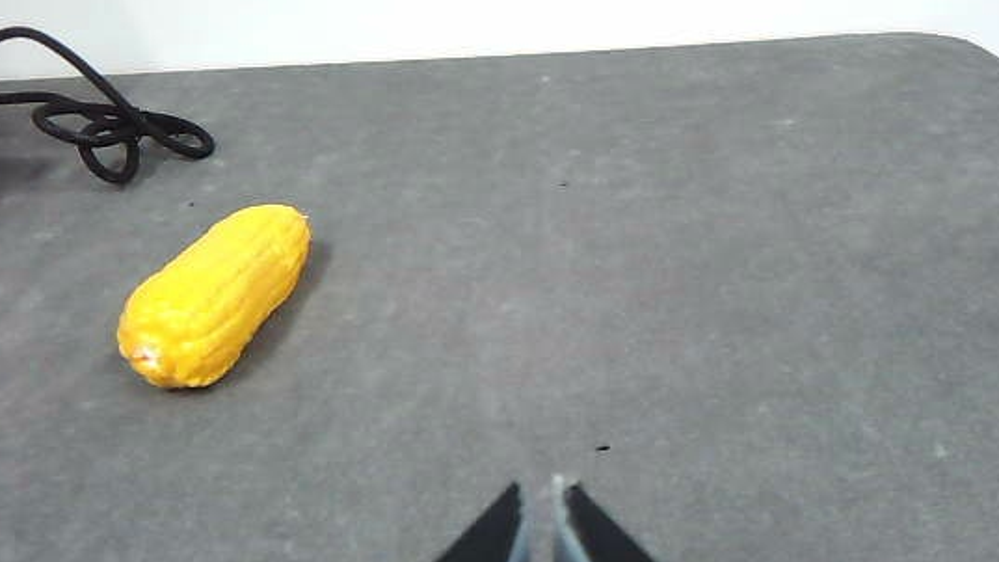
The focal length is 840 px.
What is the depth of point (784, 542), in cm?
27.6
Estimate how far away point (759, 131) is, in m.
0.576
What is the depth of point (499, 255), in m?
0.441
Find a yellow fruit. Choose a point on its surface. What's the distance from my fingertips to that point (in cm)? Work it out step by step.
Where the fingertips would meet: pixel (550, 501), depth ≈ 13.4 cm
Yellow fruit: pixel (190, 319), depth ≈ 33.4 cm
Forward = object depth − fingertip depth = 33.4 − 13.4 = 20.0 cm
Right of the fingertips ≈ -14.3 cm
Down from the fingertips ≈ -3.4 cm
Distance = √(forward² + right² + down²) = √(20.0² + (-14.3)² + (-3.4)²) = 24.8 cm
